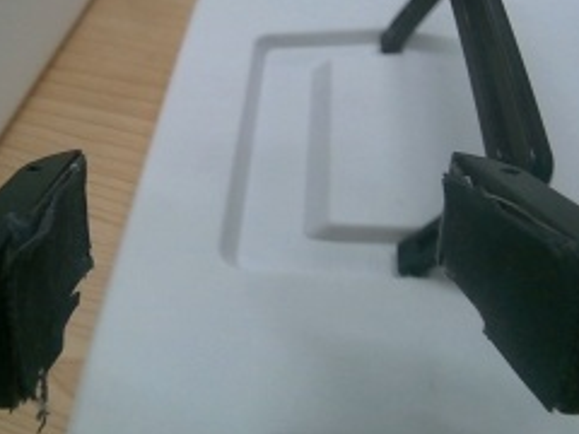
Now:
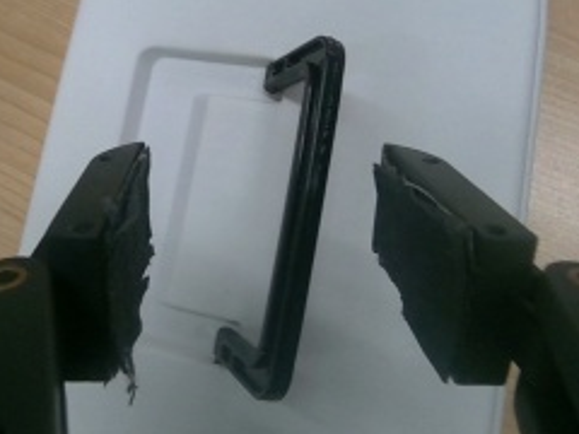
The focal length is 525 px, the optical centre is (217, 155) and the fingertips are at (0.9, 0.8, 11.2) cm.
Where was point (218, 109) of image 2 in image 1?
[341, 69]
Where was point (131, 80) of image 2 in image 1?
[250, 59]
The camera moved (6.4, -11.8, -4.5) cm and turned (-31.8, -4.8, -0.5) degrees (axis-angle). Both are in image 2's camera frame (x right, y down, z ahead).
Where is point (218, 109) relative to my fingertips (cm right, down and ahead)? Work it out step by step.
Same point in image 1: (341, 69)
Lens distortion: small
Corrected for the turn = (341, 69) rotated by (31.8, 4.8, 0.5) degrees = (440, -310)
Disparity in y = -310 − 109 = -419 px
Pixels from centre = -310 − 155 = -465 px
Depth = (focal length × move down − pixels from centre × move ahead) ÷ disparity = (525 × (-11.8) − (-465) × (-4.5)) ÷ (-419) = (-6195 − 2092.5) ÷ (-419) = -8287.5 ÷ (-419) = 19.8 cm
Right of the camera = (x − centre x) × depth ÷ focal length = (218 − 217) × 19.8 ÷ 525 = 0.0 cm
Down from the camera = (y − centre y) × depth ÷ focal length = (109 − 155) × 19.8 ÷ 525 = -1.7 cm
Offset = (right, down, depth) − fingertips = (0.0, -1.7, 19.8) − (0.9, 0.8, 11.2) = (-0.9, -2.5, 8.6) cm
Would the fingertips close on that exact spot? no
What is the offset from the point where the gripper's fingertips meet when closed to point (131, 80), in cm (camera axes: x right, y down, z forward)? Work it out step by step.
Same point in image 1: (250, 59)
Lens distortion: small
Corrected for the turn = (250, 59) rotated by (31.8, 4.8, 0.5) degrees = (317, -324)
Disparity in y = -324 − 80 = -404 px
Pixels from centre = -324 − 155 = -479 px
Depth = (focal length × move down − pixels from centre × move ahead) ÷ disparity = (525 × (-11.8) − (-479) × (-4.5)) ÷ (-404) = (-6195 − 2155.5) ÷ (-404) = -8350.5 ÷ (-404) = 20.7 cm
Right of the camera = (x − centre x) × depth ÷ focal length = (131 − 217) × 20.7 ÷ 525 = -3.4 cm
Down from the camera = (y − centre y) × depth ÷ focal length = (80 − 155) × 20.7 ÷ 525 = -3.0 cm
Offset = (right, down, depth) − fingertips = (-3.4, -3.0, 20.7) − (0.9, 0.8, 11.2) = (-4.3, -3.8, 9.5) cm
Would the fingertips close on that exact spot? no
